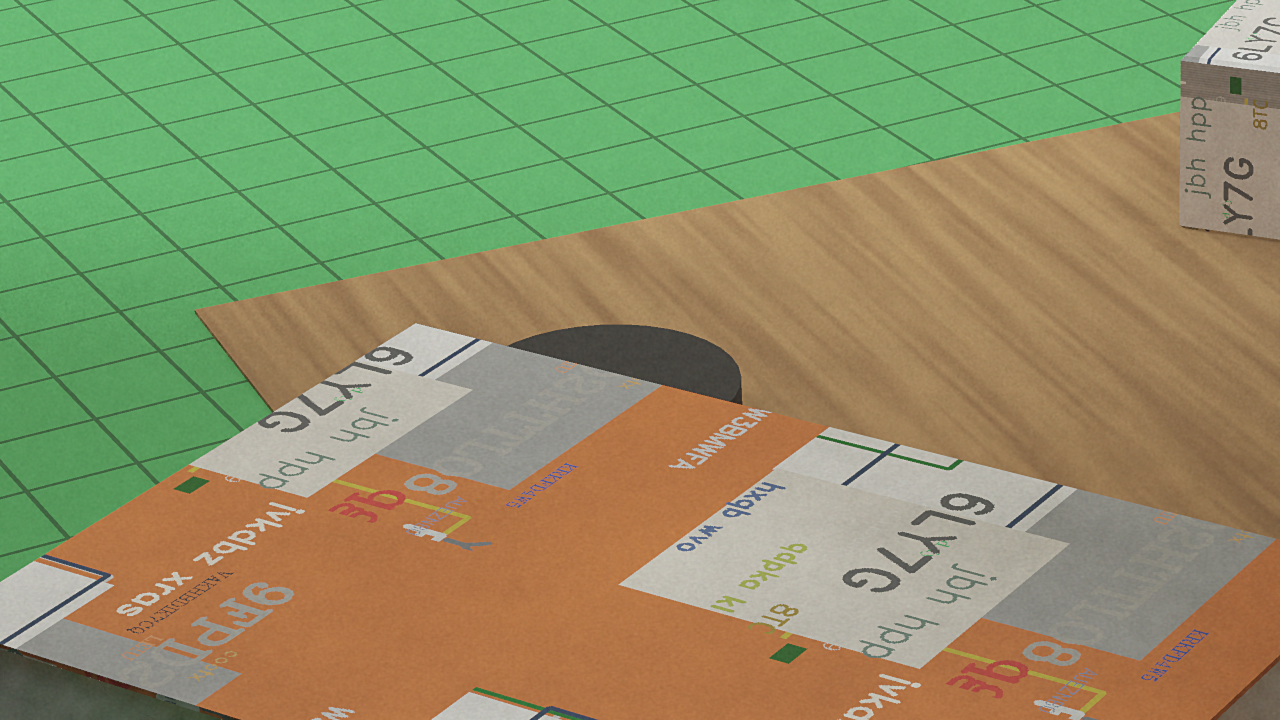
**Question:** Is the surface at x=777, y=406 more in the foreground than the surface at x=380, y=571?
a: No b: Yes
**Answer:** a

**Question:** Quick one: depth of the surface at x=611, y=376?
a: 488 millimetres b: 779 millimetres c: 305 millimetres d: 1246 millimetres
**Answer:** b

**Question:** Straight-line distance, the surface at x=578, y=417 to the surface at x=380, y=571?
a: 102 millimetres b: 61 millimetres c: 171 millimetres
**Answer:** b

